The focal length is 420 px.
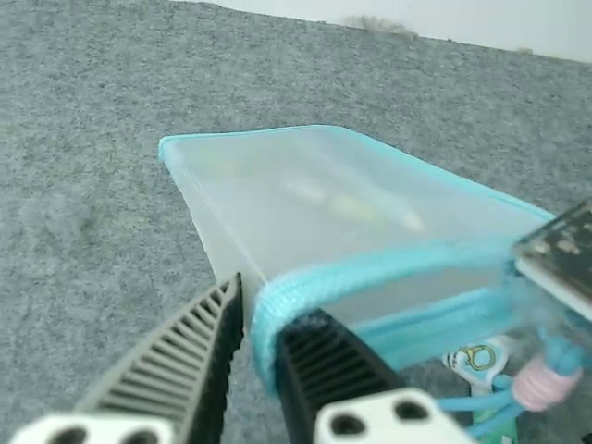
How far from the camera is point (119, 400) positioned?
0.270ft

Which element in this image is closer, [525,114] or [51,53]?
[51,53]

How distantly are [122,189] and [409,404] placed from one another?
220 millimetres

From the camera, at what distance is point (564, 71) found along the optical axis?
1.213 ft

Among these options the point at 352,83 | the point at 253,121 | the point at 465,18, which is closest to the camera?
the point at 253,121

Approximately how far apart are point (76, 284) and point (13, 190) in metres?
0.076

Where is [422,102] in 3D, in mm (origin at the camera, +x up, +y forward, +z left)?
(95, 328, -100)

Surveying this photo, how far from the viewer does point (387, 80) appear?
338 mm

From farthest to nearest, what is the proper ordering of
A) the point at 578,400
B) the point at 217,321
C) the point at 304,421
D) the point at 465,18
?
the point at 465,18 → the point at 578,400 → the point at 217,321 → the point at 304,421

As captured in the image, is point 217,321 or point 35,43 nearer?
point 217,321

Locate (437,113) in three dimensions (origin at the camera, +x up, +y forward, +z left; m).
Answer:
(0.084, 0.323, -0.110)

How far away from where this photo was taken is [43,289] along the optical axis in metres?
0.211

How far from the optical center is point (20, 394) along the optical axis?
0.184 metres

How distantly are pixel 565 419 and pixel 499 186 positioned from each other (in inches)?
5.79

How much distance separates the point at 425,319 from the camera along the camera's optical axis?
0.134 metres

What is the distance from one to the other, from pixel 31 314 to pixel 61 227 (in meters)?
0.051

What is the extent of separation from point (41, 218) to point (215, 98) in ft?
0.460

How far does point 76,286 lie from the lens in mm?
215

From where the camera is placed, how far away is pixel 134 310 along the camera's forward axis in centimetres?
21.1

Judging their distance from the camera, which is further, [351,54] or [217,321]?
[351,54]

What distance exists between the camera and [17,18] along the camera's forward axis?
0.324 meters

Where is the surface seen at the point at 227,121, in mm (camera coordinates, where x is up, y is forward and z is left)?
(71, 292, 47)

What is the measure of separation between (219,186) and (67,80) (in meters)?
0.174
